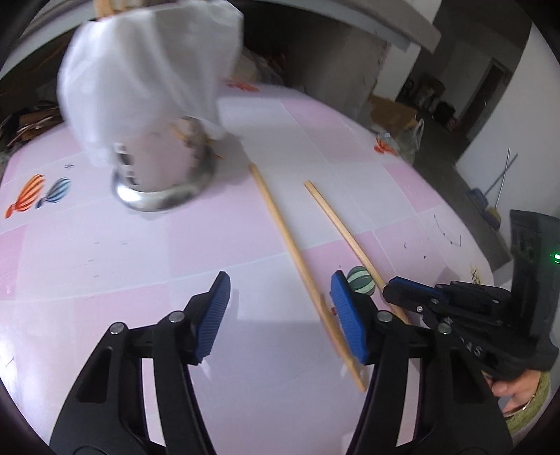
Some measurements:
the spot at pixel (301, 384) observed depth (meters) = 0.119
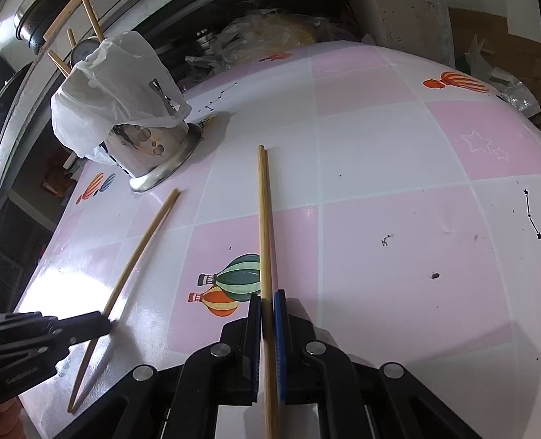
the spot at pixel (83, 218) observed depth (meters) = 0.332
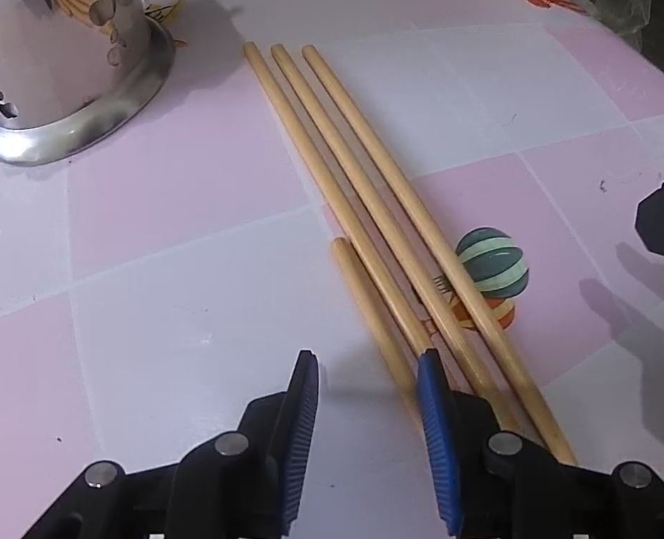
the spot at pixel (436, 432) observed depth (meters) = 0.088
